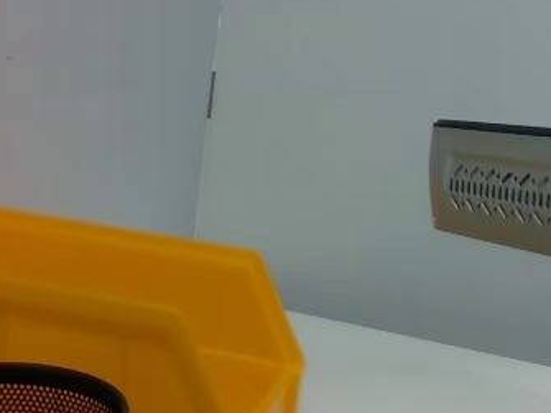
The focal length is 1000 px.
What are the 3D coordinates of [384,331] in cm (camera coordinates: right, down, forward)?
(10.2, 11.8, 95.2)

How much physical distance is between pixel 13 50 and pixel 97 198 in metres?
0.170

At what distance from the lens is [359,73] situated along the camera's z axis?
919 mm

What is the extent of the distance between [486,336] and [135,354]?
1.844 ft

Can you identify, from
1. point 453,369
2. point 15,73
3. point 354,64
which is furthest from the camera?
point 354,64

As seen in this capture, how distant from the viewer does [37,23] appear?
0.643 metres

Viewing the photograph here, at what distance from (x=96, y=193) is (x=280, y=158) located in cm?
23.3

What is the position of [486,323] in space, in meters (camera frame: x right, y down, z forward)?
(0.194, 0.108, 0.938)

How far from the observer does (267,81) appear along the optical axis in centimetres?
93.2

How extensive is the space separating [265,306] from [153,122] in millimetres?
317

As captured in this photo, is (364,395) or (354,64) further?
(354,64)

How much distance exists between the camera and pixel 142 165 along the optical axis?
82.7cm

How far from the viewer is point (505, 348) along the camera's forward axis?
940mm

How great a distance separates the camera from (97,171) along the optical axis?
75.7cm

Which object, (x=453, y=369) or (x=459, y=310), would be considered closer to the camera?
(x=453, y=369)

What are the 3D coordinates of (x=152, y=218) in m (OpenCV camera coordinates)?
(-0.107, 0.010, 0.863)

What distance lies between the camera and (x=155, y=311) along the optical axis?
1.431 ft

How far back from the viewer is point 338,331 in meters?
0.848

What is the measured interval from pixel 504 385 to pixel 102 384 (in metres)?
0.451

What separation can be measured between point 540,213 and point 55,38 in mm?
404

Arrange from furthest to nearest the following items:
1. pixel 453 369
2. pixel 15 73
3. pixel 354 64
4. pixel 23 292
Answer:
pixel 354 64 > pixel 453 369 > pixel 15 73 > pixel 23 292

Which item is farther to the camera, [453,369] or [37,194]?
[453,369]

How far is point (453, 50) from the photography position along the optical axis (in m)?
0.906
